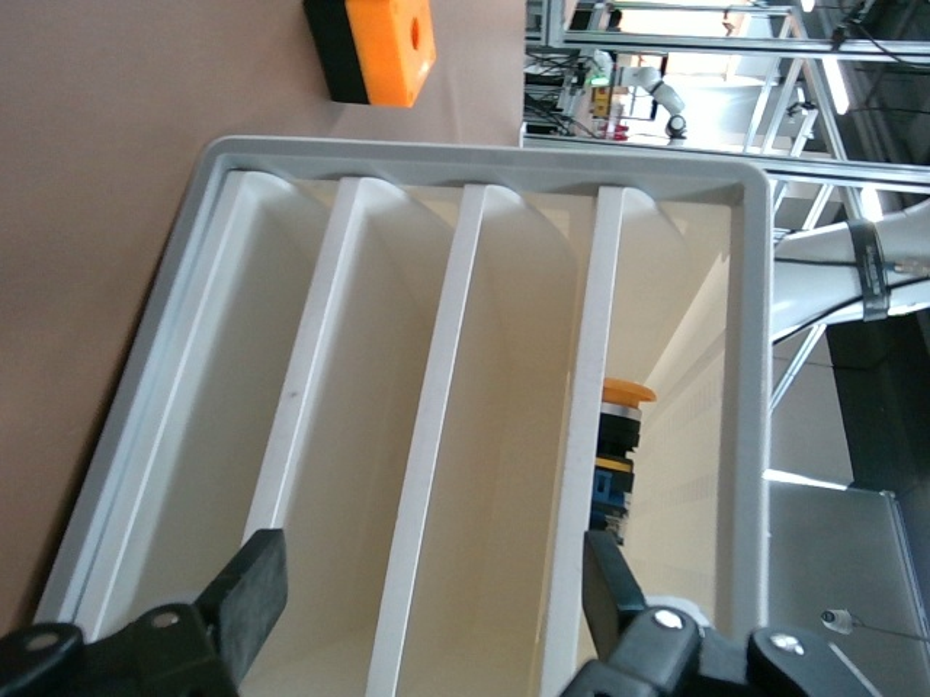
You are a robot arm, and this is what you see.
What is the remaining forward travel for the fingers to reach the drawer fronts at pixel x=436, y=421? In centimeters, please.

Looking down the gripper's axis, the fingertips are behind the drawer fronts at pixel x=436, y=421 by 8.7 cm.

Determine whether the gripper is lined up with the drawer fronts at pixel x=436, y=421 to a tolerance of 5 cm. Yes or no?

Yes.

